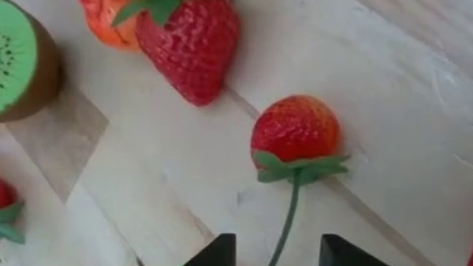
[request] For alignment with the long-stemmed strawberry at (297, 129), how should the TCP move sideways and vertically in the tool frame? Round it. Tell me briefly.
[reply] Adjust 0.01 metres right and 0.03 metres up.
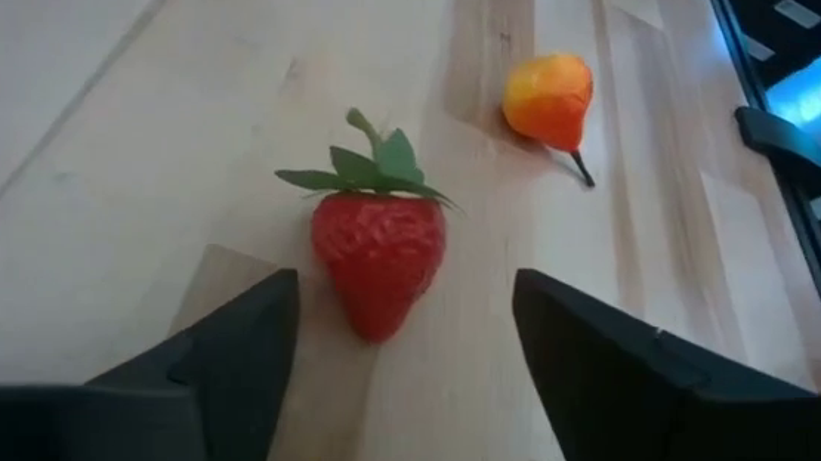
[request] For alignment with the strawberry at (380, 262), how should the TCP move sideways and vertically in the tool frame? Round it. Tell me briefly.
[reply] Adjust 0.01 metres left and 0.01 metres up.
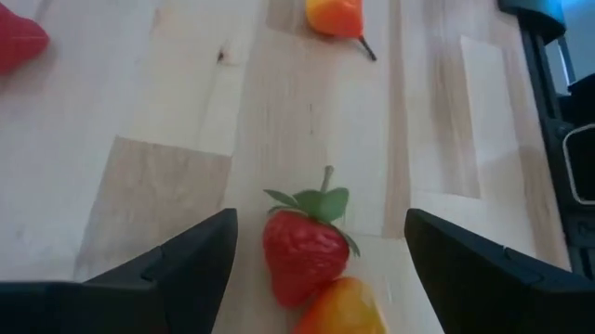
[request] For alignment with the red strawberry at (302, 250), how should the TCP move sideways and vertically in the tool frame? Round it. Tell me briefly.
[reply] Adjust 0.01 metres left and 0.00 metres down.
